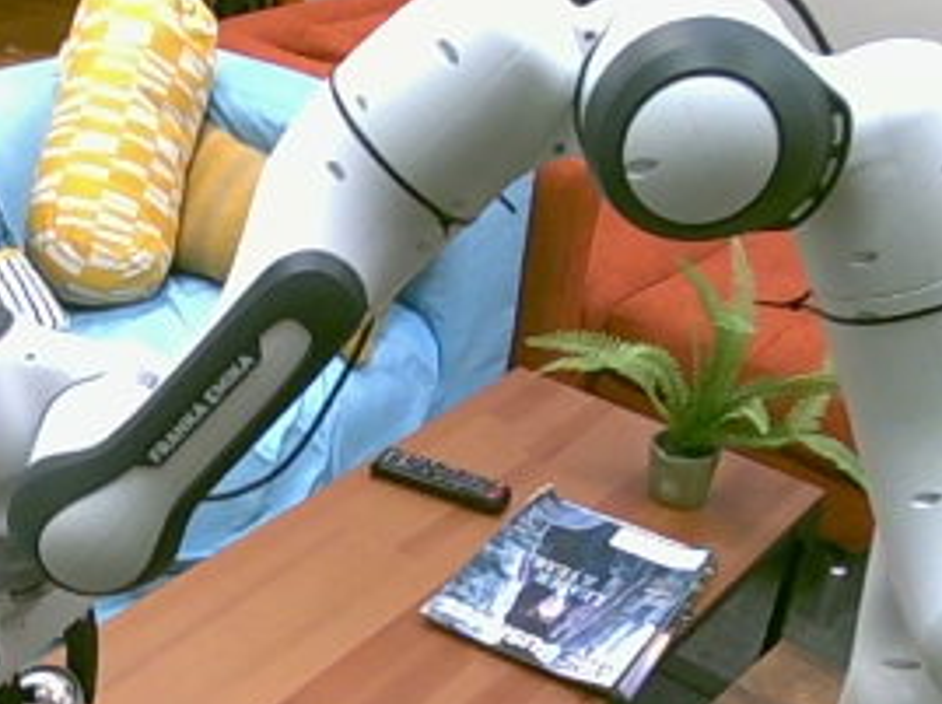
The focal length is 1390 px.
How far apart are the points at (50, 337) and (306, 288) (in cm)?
20.0
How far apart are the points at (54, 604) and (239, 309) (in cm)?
32.6
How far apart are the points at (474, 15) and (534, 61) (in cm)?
3.7
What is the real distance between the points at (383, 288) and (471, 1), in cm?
15.1
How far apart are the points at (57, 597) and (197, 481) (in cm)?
24.3
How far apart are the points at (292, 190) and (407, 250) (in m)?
0.070
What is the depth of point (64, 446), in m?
0.802
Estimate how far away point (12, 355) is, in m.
0.833
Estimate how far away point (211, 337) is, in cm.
74.7
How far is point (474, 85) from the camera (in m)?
0.698
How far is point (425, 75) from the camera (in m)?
0.703
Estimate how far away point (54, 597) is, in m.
0.978
